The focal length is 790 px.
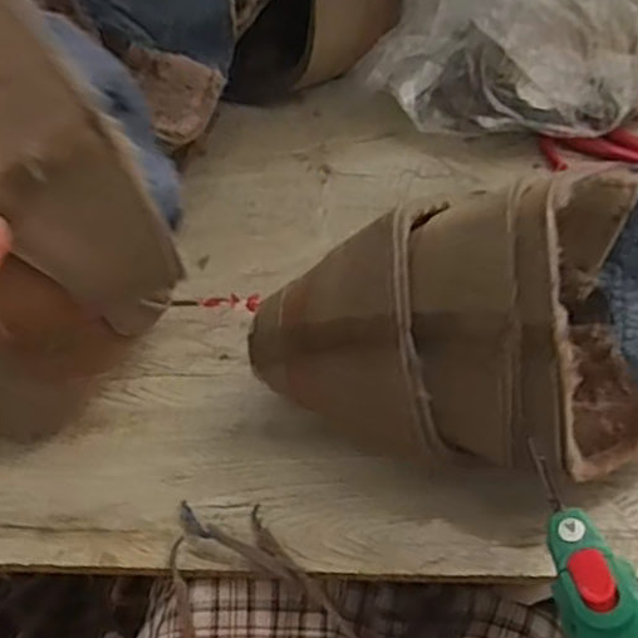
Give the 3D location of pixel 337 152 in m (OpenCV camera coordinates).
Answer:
(0.014, -0.145, 0.726)

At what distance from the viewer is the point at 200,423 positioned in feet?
1.839

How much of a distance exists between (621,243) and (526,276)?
4.80 inches

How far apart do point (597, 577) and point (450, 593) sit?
0.904 feet

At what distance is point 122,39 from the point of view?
640 mm

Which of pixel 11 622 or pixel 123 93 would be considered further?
pixel 11 622

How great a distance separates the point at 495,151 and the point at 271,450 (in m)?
0.345

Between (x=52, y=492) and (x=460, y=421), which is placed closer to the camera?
(x=460, y=421)

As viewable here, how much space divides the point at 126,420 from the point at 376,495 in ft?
0.629

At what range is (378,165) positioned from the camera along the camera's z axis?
716 mm

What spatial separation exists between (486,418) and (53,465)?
305mm

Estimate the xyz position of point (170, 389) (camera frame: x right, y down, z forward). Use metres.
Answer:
(-0.112, 0.053, 0.580)

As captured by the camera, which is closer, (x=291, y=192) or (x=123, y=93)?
(x=123, y=93)

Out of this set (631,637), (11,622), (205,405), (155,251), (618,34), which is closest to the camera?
(631,637)

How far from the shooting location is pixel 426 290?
471 mm

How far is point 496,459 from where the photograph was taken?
47.1cm

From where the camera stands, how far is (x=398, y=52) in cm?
72.2

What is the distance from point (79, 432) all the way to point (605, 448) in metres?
0.358

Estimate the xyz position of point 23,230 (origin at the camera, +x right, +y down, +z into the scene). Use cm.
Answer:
(-12.6, -3.8, 33.2)

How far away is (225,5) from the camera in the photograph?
0.638 m

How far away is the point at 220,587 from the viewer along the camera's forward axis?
504 mm

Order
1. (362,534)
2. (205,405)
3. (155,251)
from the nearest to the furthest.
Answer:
1. (155,251)
2. (362,534)
3. (205,405)

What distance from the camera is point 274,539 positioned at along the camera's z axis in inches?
19.84
